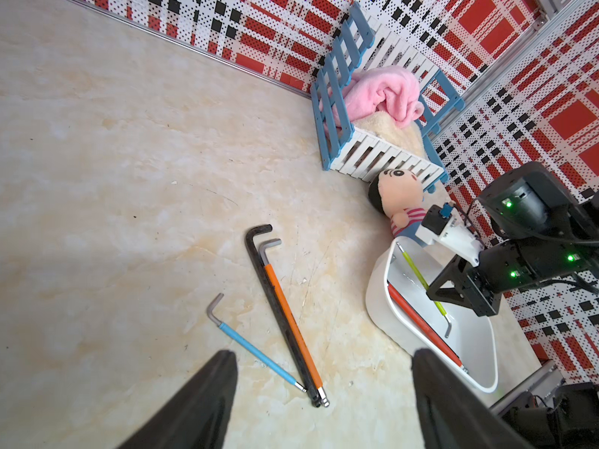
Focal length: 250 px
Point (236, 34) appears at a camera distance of 548 mm.
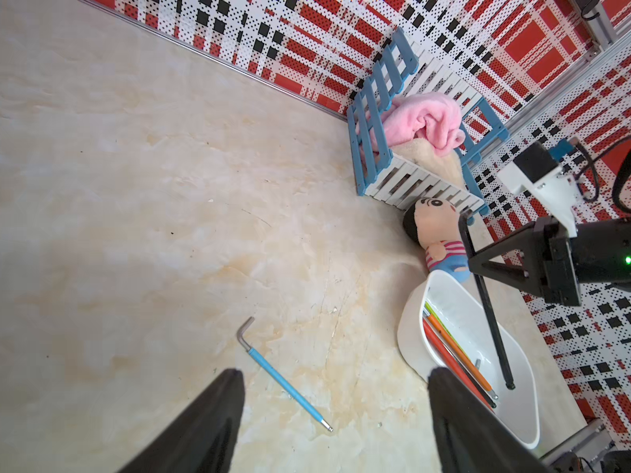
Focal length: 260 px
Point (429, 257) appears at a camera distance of 494 mm.
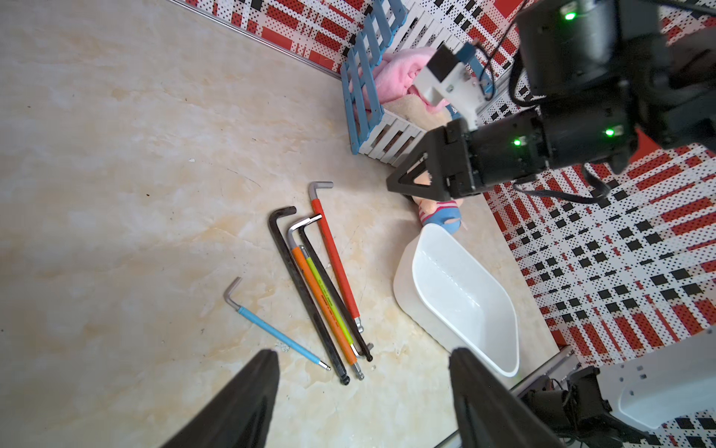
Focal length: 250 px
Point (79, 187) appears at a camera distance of 248 mm.
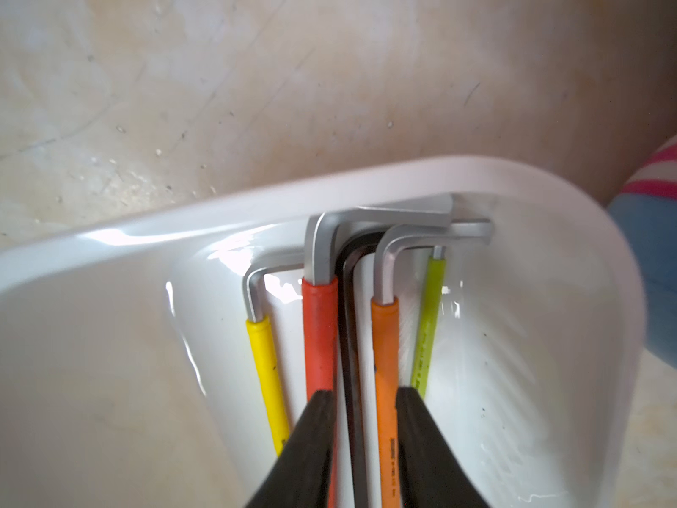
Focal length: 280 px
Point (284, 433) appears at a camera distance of 140 mm.
